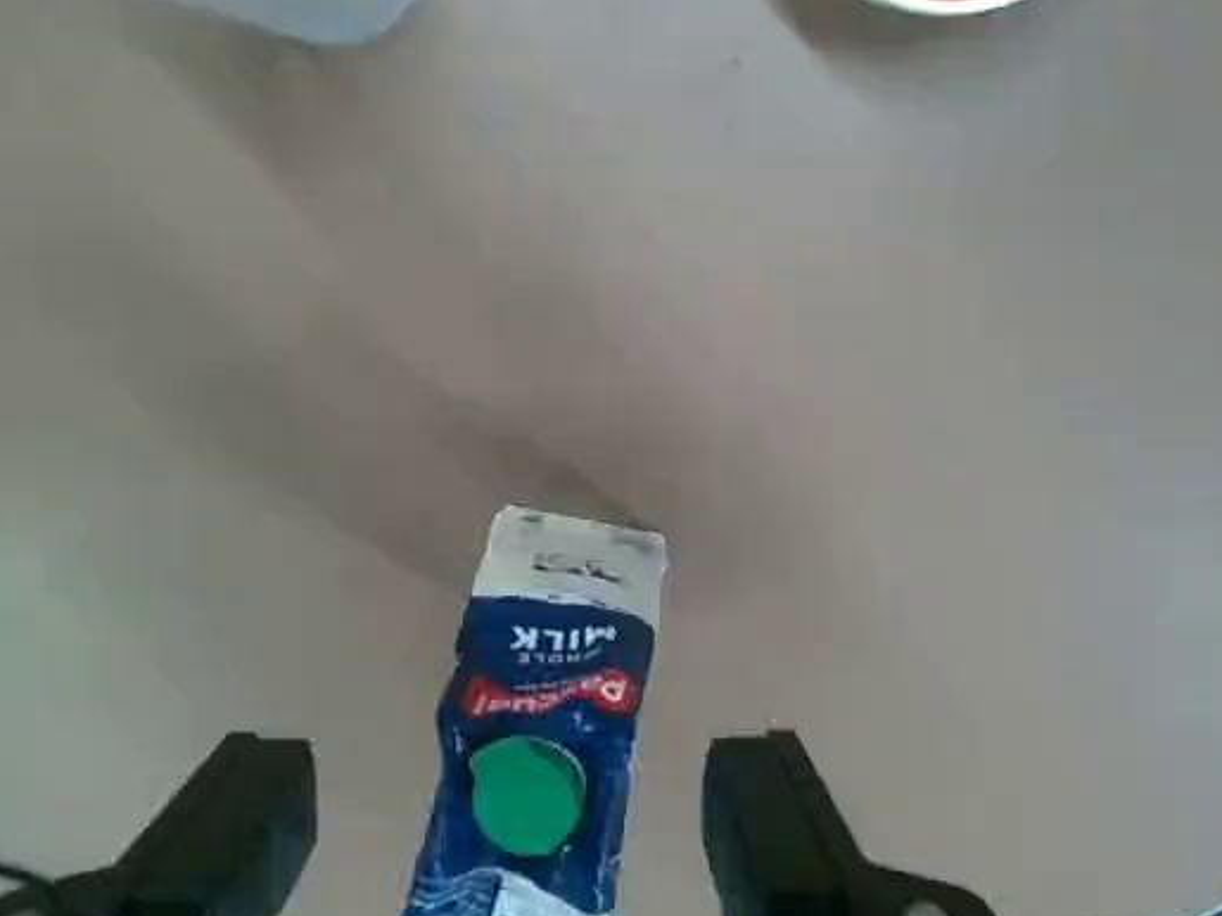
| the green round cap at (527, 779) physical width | 3 centimeters. |
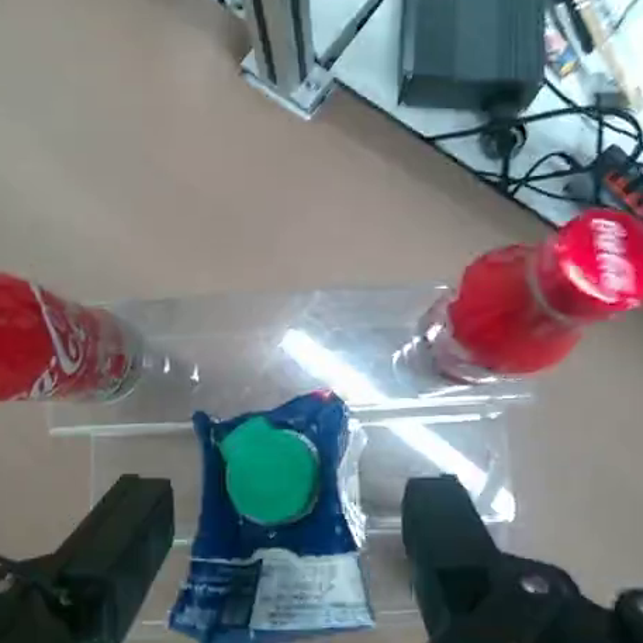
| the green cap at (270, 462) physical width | 3 centimeters. |
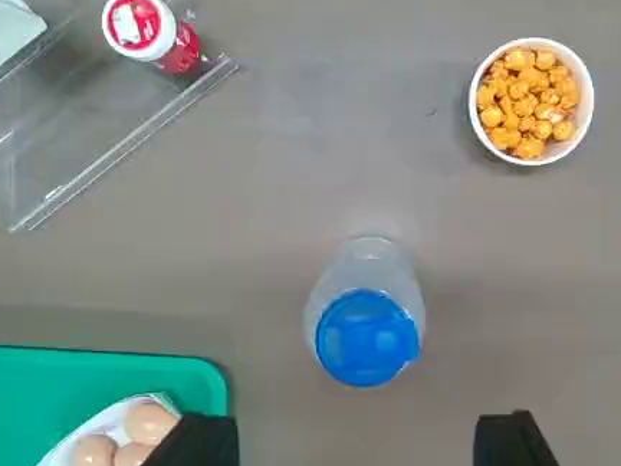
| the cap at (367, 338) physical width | 6 centimeters. |
